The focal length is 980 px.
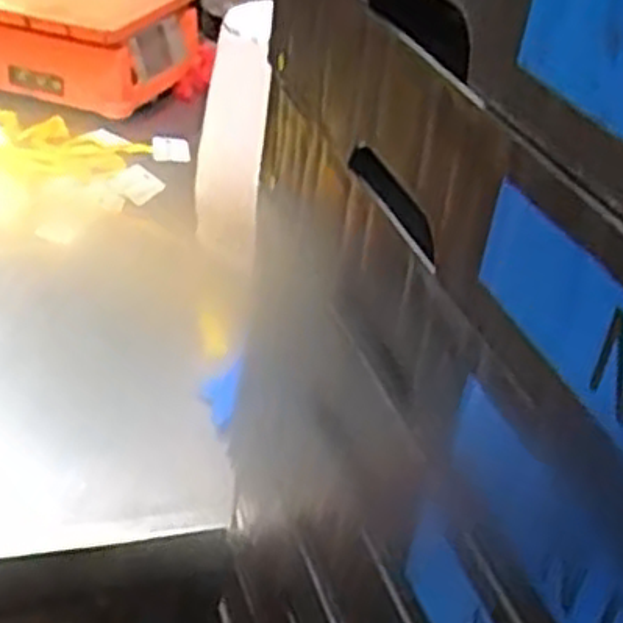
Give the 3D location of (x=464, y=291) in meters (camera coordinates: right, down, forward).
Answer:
(0.028, -0.004, 0.181)

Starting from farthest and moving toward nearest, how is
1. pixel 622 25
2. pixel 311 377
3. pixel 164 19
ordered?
pixel 164 19, pixel 311 377, pixel 622 25

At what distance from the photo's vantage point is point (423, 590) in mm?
210

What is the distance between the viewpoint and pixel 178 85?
1.48m

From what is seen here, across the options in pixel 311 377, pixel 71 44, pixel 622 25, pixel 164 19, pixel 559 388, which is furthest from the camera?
pixel 164 19

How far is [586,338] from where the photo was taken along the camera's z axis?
14.3 cm

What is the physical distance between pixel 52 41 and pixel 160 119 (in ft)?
0.72

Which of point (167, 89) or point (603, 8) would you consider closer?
point (603, 8)

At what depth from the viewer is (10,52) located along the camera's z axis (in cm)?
133.5

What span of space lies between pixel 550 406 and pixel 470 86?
0.06m

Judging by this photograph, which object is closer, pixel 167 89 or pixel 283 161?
pixel 283 161

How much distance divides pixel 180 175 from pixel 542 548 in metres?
1.08

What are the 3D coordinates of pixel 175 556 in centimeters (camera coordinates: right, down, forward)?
(-9.5, 17.1, 66.8)

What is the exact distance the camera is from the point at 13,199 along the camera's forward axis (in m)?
1.13

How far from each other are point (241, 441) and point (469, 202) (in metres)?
0.18

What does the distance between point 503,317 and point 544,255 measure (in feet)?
0.06

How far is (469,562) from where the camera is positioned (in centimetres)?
18.8

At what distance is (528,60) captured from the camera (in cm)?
14.9

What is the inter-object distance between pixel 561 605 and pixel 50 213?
40.42 inches

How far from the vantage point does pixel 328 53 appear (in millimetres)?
244

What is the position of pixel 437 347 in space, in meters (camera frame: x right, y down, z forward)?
(0.025, 0.007, 0.198)

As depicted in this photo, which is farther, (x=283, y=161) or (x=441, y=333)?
(x=283, y=161)

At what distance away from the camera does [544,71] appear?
0.14 meters
